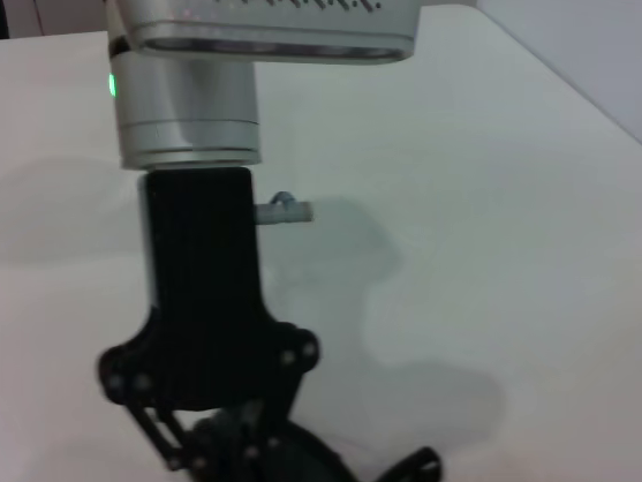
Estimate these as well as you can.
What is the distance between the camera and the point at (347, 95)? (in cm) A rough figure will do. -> 64 centimetres.
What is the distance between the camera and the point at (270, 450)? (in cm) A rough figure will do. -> 29 centimetres.
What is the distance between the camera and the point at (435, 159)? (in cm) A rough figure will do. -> 57 centimetres.
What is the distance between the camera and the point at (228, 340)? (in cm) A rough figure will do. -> 27 centimetres.
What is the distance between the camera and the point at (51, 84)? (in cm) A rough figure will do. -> 63 centimetres.
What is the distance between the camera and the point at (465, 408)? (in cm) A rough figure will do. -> 38 centimetres.
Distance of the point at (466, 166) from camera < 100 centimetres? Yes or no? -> Yes.
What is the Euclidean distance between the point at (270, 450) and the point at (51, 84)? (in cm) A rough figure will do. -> 46 centimetres.
